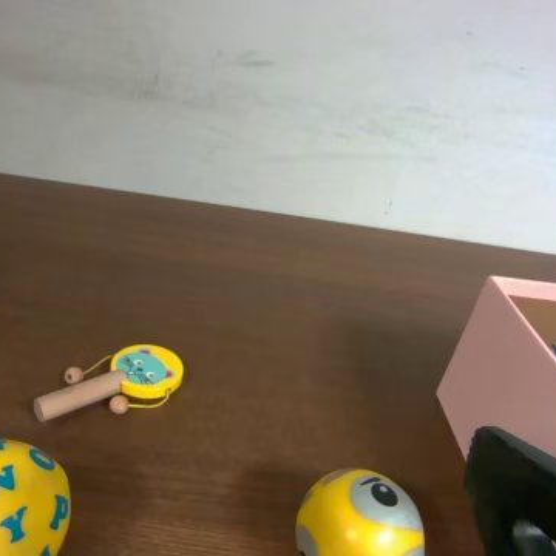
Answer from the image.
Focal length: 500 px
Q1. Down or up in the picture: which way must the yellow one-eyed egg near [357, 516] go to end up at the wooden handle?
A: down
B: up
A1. B: up

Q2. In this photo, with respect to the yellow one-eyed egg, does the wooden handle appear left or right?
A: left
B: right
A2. A: left

